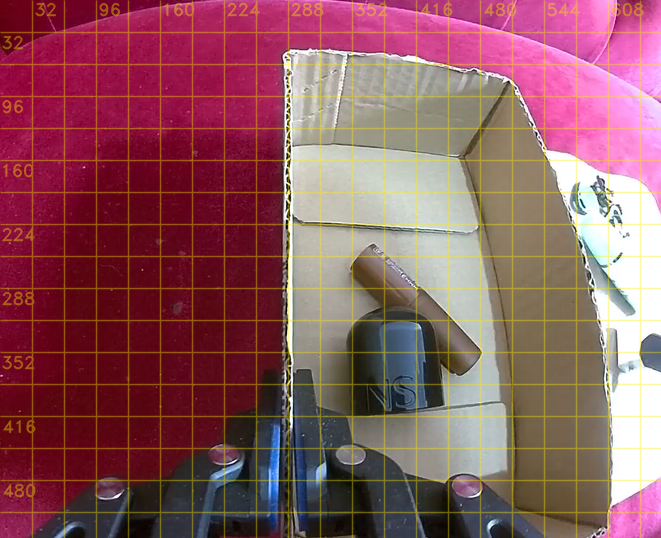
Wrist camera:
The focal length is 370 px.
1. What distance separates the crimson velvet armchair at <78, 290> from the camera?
about 162 mm
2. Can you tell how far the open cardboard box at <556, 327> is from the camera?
about 139 mm
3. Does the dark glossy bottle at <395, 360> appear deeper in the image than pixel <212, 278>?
no
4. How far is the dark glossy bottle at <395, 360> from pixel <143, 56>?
about 300 mm
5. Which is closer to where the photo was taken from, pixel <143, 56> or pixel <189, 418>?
pixel <189, 418>
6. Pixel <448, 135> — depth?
about 204 mm
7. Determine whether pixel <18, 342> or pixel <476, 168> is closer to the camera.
pixel <18, 342>
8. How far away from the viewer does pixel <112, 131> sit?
about 210 mm
